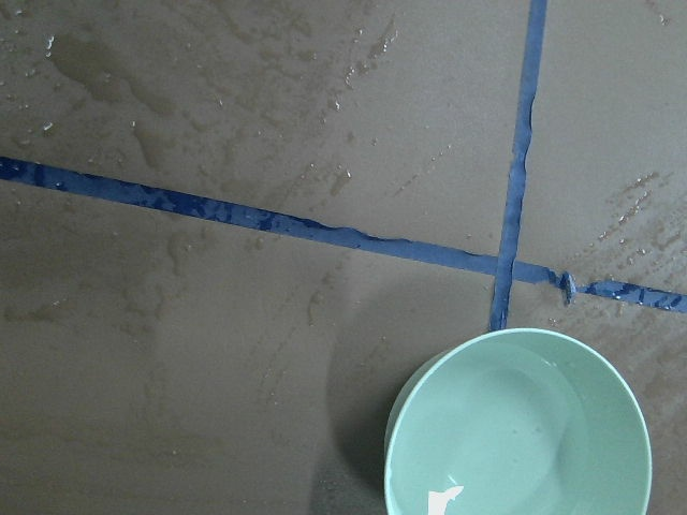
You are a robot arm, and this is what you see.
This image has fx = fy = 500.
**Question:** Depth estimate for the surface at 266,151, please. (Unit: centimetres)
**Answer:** 24.3 cm

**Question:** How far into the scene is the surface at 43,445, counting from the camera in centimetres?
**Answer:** 21.7 cm

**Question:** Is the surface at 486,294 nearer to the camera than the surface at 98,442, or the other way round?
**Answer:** the surface at 98,442

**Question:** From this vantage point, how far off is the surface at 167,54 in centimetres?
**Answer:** 23.7 cm

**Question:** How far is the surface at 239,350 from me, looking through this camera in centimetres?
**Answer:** 23.4 cm

